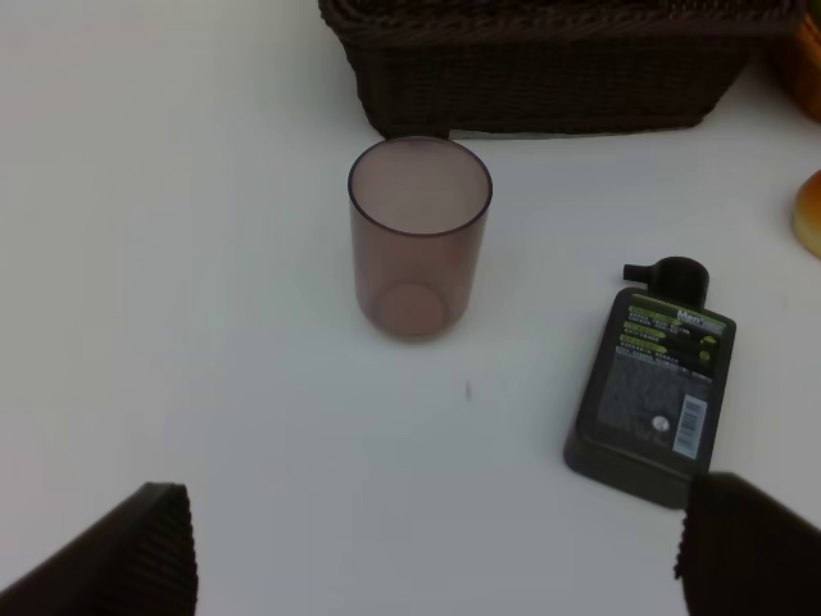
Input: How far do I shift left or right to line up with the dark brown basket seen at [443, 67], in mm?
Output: 14 right
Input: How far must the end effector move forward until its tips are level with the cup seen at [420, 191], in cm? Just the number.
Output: 30.4
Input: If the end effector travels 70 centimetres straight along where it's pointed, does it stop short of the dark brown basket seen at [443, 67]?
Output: no
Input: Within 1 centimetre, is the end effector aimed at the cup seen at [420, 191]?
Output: no
